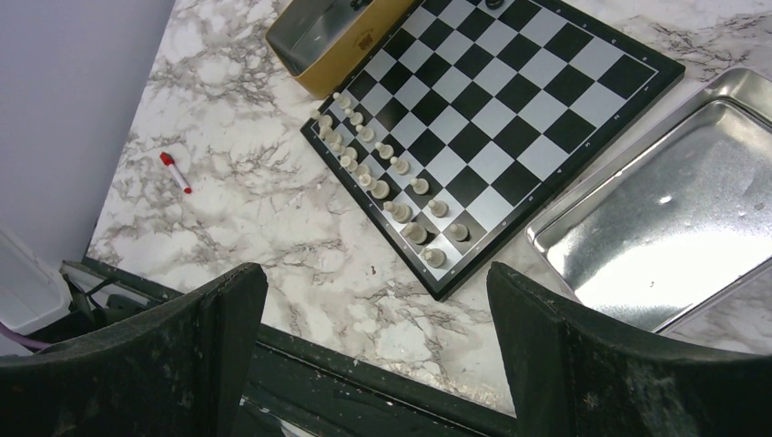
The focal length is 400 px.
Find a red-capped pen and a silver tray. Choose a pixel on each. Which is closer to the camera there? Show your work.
Red-capped pen: at (167, 159), depth: about 63.2 cm
Silver tray: at (652, 236), depth: about 30.8 cm
Depths: 30.8 < 63.2
Closer: silver tray
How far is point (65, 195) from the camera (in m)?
0.701
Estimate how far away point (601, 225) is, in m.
0.326
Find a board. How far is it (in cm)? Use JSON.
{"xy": [500, 93], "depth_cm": 38.3}
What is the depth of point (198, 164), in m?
0.606
